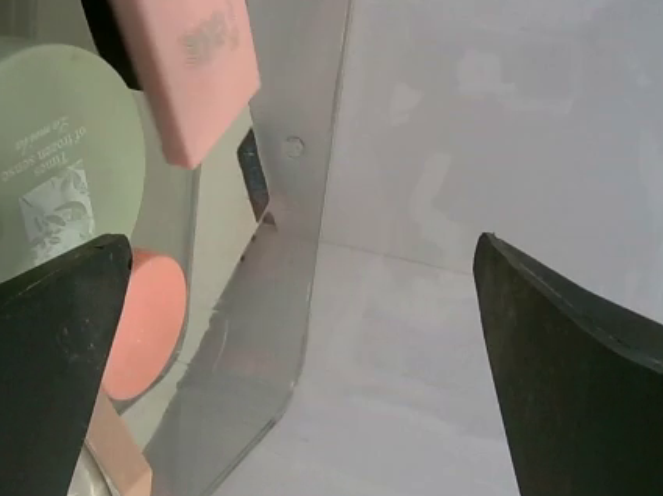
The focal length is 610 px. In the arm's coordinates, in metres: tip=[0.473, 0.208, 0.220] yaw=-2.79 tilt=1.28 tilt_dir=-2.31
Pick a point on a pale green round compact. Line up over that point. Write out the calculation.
Pale green round compact: pixel (60, 162)
Where the gripper would land: (94, 208)
Gap right in the image ≈ -0.010 m
Gap up in the image ≈ 0.017 m
Image right, in the arm's axes = (cos(yaw), sin(yaw)) = (cos(-2.79), sin(-2.79)) = (-0.939, -0.344)
Image up, in the arm's axes = (-sin(yaw), cos(yaw)) = (0.344, -0.939)
Move = gap right · image right + gap up · image up = -0.010 · (-0.939, -0.344) + 0.017 · (0.344, -0.939) = (0.015, -0.013) m
New position = tip + move = (0.473, 0.208) + (0.015, -0.013) = (0.488, 0.195) m
Length of the move = √(0.015² + (-0.013)²) = 0.01985 m
Lined up to begin with (within 0.02 m)? 0.01985 < 0.02, so yes
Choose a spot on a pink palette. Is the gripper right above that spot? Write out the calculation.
Pink palette: pixel (183, 27)
Where the gripper would land: (94, 208)
Gap right in the image ≈ 0.046 m
Gap up in the image ≈ 0.041 m
Image right, in the arm's axes = (cos(yaw), sin(yaw)) = (cos(-2.79), sin(-2.79)) = (-0.939, -0.344)
Image up, in the arm's axes = (-sin(yaw), cos(yaw)) = (0.344, -0.939)
Move = gap right · image right + gap up · image up = 0.046 · (-0.939, -0.344) + 0.041 · (0.344, -0.939) = (-0.029, -0.054) m
New position = tip + move = (0.473, 0.208) + (-0.029, -0.054) = (0.444, 0.154) m
Length of the move = √((-0.029)² + (-0.054)²) = 0.061 m
Lined up (within 0.02 m)? 0.061 ≥ 0.02, so no
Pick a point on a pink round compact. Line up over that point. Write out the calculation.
Pink round compact: pixel (145, 323)
Where the gripper would land: (94, 208)
Gap right in the image ≈ 0.033 m
Gap up in the image ≈ -0.066 m
Image right, in the arm's axes = (cos(yaw), sin(yaw)) = (cos(-2.79), sin(-2.79)) = (-0.939, -0.344)
Image up, in the arm's axes = (-sin(yaw), cos(yaw)) = (0.344, -0.939)
Move = gap right · image right + gap up · image up = 0.033 · (-0.939, -0.344) + (-0.066) · (0.344, -0.939) = (-0.054, 0.051) m
New position = tip + move = (0.473, 0.208) + (-0.054, 0.051) = (0.419, 0.259) m
Length of the move = √((-0.054)² + 0.051²) = 0.074 m
Lined up to begin with (within 0.02 m)? 0.074 ≥ 0.02, so no
